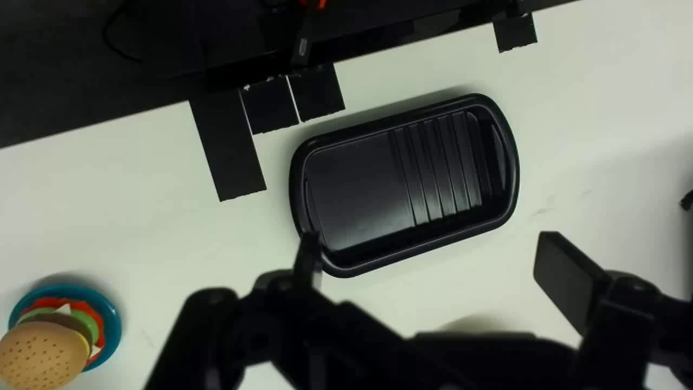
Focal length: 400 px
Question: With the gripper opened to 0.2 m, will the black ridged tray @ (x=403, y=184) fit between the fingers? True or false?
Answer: true

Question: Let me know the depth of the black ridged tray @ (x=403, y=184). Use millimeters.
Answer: around 450 mm

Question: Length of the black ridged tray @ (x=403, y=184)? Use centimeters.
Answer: around 26.6 cm

